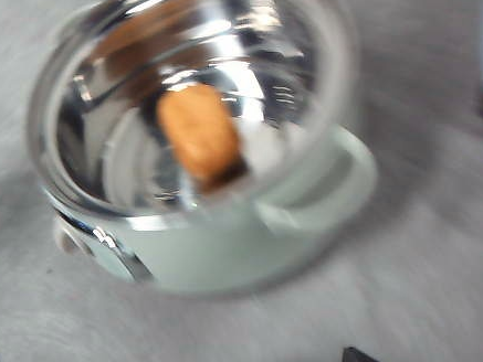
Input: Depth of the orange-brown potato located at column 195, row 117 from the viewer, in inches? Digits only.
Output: 14.9
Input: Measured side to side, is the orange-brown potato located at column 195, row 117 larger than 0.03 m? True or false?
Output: true
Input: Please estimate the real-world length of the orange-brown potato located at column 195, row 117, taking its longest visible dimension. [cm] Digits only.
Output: 7.6
